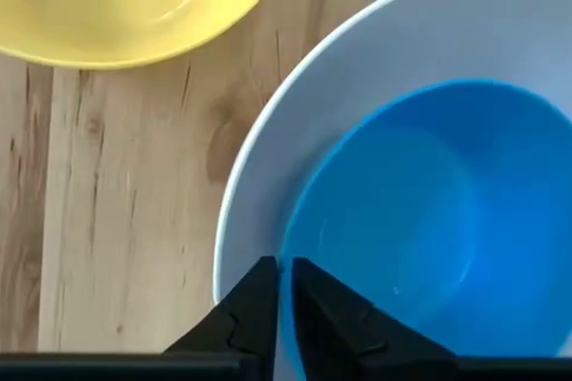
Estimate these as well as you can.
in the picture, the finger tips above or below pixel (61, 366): above
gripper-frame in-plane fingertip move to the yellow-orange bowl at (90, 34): left by 6.4 cm, up by 6.9 cm
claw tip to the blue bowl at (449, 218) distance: 7.9 cm
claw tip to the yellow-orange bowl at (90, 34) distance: 10.2 cm
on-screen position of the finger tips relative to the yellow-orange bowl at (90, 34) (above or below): below
